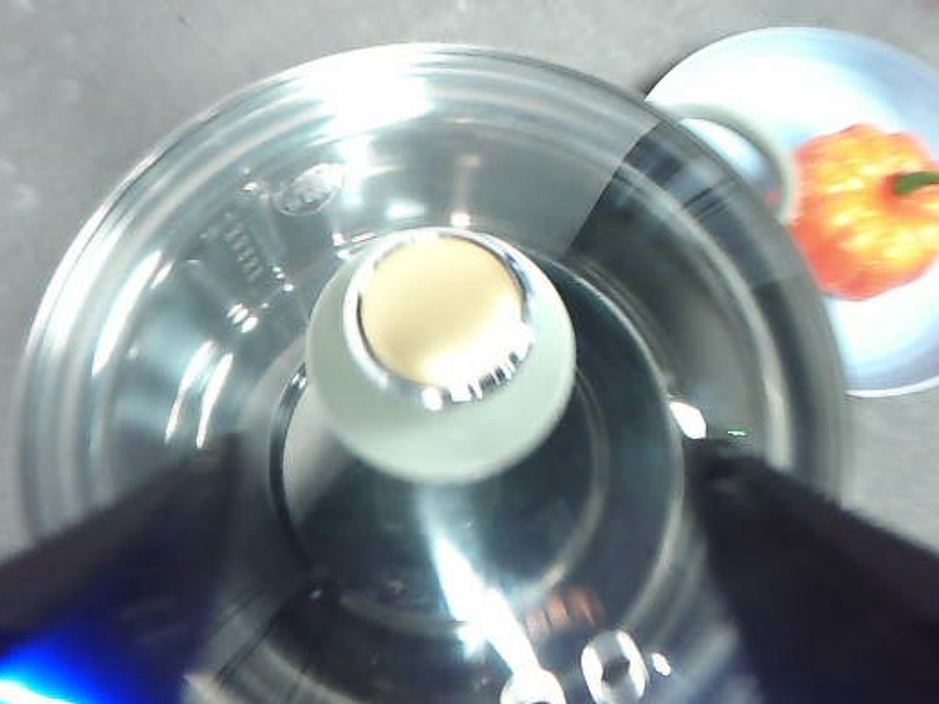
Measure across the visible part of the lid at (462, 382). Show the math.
True size ≈ 24.1 cm
Edge pixels: (24, 382), (840, 382)
Size in pixels = 840 - 24 = 816 px
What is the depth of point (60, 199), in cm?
41.8
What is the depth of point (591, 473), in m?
0.291
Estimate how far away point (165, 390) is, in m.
0.277
